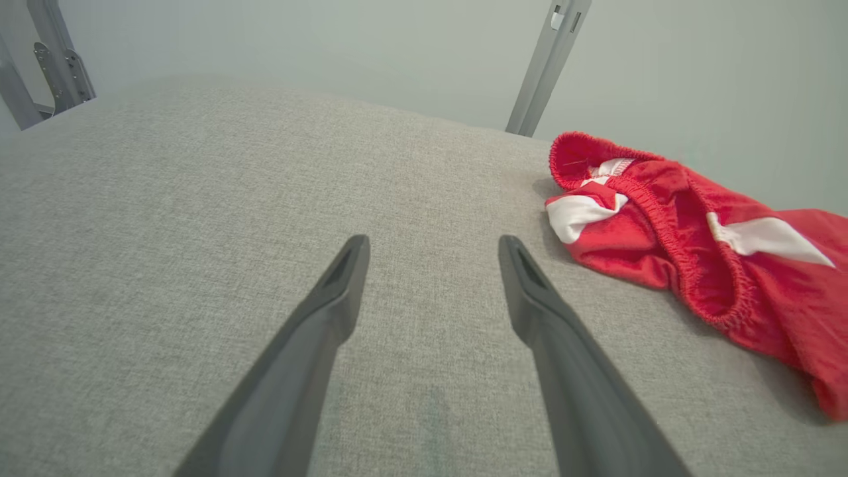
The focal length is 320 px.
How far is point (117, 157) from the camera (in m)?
0.230
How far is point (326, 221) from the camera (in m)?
0.216
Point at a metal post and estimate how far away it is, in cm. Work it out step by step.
Pixel: (546, 66)
Endpoints: (531, 59), (562, 70)
Span in pixels = √((562 - 531)² + (70 - 59)²) = 33 px
Actual span ≈ 6.9 cm
Depth = focal length × actual span / span in pixels = 320 × 6.9 / 33 = 66.9 cm
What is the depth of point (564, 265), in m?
0.225
